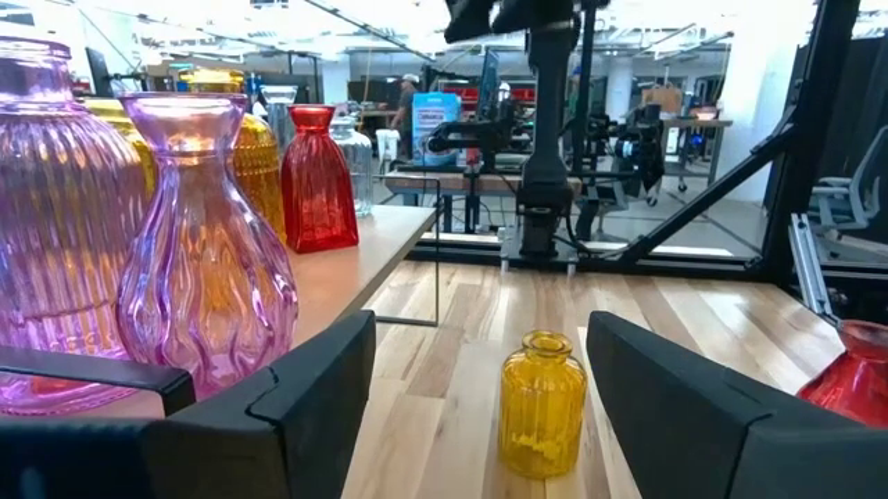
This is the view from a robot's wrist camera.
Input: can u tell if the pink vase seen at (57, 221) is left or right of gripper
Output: left
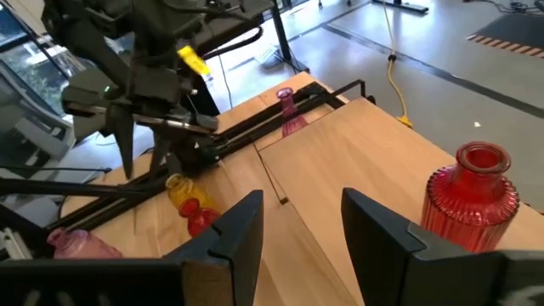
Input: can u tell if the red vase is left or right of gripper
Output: right
